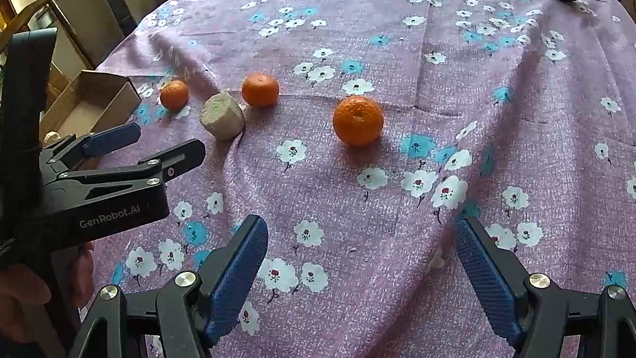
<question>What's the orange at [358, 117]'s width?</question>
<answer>0.037 m</answer>
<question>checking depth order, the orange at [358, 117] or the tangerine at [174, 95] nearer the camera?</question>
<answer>The orange</answer>
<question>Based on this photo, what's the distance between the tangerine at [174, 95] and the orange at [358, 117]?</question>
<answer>0.208 m</answer>
